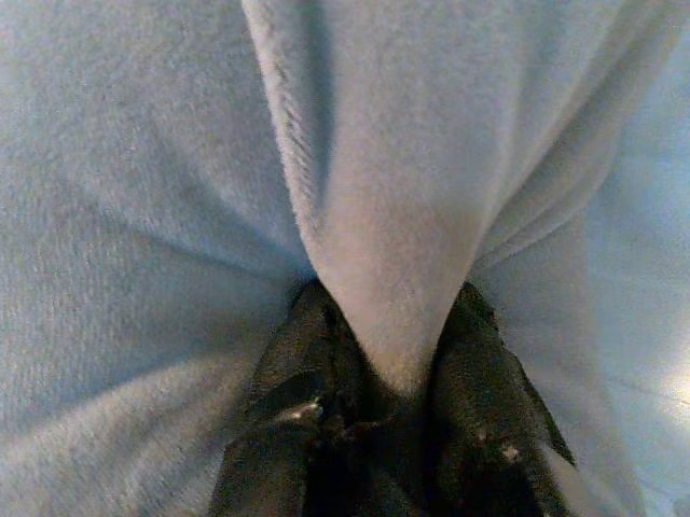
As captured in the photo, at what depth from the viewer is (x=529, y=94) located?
0.064 m

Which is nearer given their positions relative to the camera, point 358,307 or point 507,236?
point 358,307

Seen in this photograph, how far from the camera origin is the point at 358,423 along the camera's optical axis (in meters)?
0.061

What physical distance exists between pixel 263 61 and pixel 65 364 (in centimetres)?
5.8

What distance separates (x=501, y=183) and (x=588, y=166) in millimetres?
42

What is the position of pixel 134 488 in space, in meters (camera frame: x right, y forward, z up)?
(-0.036, 0.074, -0.039)

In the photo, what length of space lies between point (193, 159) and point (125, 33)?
0.020 metres

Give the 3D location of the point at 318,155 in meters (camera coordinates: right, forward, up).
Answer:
(-0.004, 0.064, 0.015)

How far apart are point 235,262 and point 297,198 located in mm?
18

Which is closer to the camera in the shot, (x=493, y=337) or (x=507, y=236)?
(x=493, y=337)

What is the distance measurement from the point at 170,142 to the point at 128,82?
0.033ft

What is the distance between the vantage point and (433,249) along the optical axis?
6.2cm

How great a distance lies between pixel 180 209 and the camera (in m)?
0.070

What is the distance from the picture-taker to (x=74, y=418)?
73 millimetres

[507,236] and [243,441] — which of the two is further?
[507,236]

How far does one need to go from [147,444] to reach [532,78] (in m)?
0.085

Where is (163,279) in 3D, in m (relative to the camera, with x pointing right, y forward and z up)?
(-0.031, 0.074, -0.004)

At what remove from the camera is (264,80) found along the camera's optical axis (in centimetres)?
6.2

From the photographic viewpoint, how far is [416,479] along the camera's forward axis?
63 millimetres

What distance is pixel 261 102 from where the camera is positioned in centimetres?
6.4

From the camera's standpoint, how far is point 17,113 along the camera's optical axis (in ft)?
0.212
